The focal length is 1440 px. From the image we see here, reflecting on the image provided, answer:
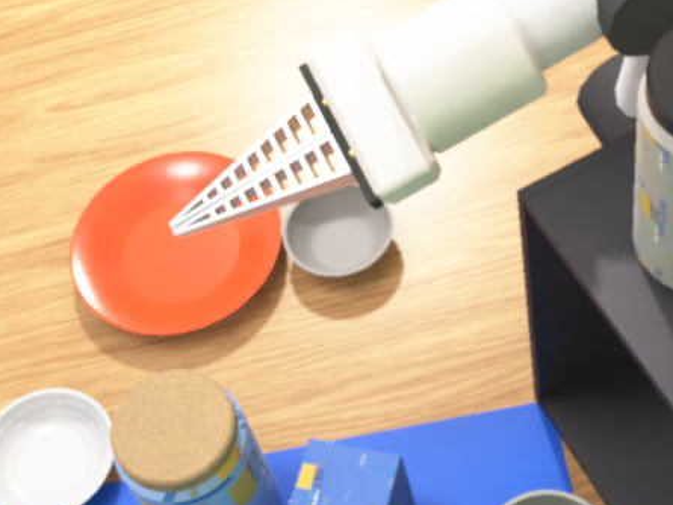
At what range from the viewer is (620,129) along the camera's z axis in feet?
2.954

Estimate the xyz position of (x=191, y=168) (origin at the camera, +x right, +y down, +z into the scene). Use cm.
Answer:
(-11.7, -6.8, 116.4)

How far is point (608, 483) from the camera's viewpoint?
976mm

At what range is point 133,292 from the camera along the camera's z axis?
1123 millimetres

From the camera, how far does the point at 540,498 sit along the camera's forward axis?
891 mm

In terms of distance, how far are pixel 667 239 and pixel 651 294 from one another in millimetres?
51

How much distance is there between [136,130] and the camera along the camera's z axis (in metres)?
1.215

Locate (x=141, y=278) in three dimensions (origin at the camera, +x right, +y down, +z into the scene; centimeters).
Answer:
(-15.3, 2.1, 112.9)

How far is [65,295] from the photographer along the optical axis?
1137 millimetres

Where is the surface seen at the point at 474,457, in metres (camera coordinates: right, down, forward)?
(0.097, 0.145, 1.009)

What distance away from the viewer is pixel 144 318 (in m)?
1.097

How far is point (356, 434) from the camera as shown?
3.391ft

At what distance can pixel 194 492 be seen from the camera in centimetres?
88.7
